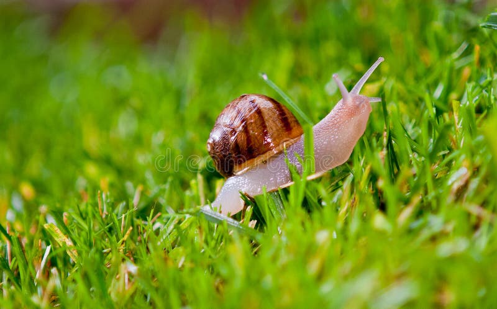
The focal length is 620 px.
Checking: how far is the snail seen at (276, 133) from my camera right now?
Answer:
Approximately 18.9 cm.
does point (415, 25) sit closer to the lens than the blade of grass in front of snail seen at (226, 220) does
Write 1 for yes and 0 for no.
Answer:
0
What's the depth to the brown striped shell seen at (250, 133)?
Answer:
Approximately 19.1 cm.
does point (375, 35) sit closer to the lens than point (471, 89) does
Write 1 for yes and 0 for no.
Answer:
0
